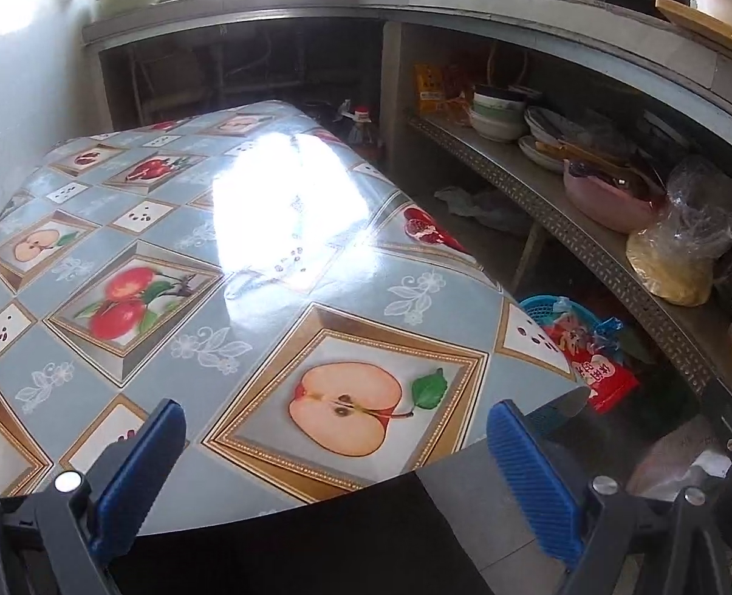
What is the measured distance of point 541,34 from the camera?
0.49 m

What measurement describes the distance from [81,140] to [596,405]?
1.10m

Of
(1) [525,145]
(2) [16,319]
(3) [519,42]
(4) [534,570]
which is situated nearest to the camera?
(2) [16,319]

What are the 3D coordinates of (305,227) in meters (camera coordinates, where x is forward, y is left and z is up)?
(0.351, 0.058, 0.067)

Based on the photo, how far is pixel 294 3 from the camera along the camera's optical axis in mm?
939

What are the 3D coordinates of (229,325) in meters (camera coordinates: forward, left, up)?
(0.255, 0.098, -0.020)

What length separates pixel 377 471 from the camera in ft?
0.61

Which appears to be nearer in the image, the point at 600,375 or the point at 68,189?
the point at 68,189

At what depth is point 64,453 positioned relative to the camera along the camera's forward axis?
0.529ft

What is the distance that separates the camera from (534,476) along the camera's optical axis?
0.261 feet

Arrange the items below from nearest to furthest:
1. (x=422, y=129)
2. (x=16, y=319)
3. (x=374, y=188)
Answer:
(x=16, y=319)
(x=374, y=188)
(x=422, y=129)

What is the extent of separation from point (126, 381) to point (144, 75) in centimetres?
165.6

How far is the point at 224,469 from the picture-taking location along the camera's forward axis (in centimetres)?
17.7

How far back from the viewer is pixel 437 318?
26.6 centimetres

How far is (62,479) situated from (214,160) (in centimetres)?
50.2

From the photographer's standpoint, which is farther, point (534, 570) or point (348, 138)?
point (348, 138)

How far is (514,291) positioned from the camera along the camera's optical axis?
90.4cm

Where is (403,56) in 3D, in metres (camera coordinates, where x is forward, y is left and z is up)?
(0.984, -0.131, 0.747)

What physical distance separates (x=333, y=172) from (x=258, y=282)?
0.21 meters

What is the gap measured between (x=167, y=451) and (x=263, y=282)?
0.21 m

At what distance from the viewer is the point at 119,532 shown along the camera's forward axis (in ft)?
0.19

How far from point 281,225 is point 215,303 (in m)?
0.12

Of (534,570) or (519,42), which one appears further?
(519,42)
